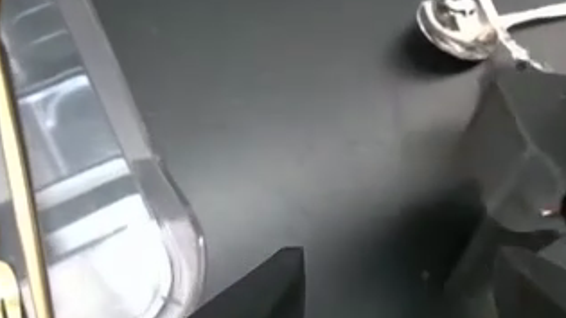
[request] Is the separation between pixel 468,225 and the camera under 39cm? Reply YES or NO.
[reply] YES
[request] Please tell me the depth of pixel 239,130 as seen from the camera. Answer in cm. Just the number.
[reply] 30.2
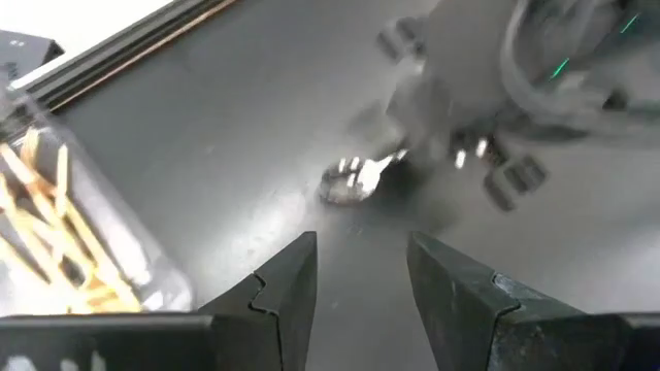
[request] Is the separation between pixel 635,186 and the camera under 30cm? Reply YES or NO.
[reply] NO
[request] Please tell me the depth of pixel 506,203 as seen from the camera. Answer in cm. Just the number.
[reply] 25.7
